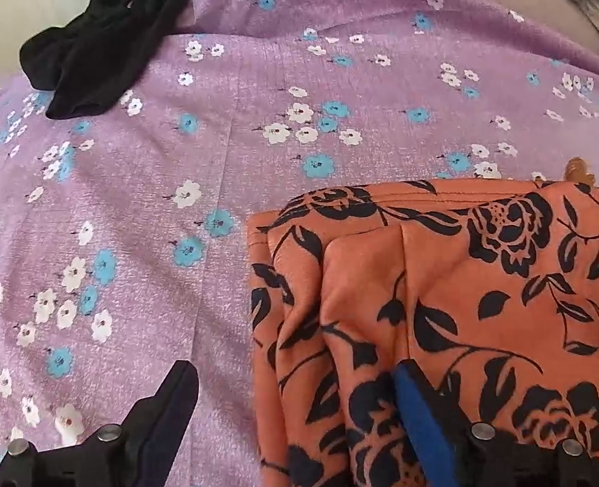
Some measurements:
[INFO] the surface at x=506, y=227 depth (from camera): 0.155 meters
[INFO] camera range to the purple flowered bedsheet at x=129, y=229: 0.220 meters
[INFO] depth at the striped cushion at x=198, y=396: Can't see any striped cushion
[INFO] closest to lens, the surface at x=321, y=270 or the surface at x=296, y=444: The surface at x=296, y=444
